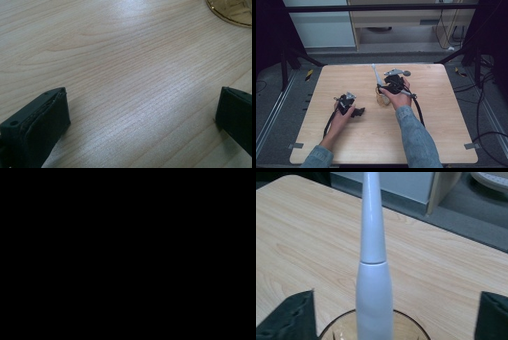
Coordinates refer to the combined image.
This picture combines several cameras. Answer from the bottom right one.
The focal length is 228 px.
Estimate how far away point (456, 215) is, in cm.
143.7
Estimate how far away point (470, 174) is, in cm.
177.8
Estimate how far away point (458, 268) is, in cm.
32.5
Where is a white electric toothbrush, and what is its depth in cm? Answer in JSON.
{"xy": [374, 300], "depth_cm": 13.0}
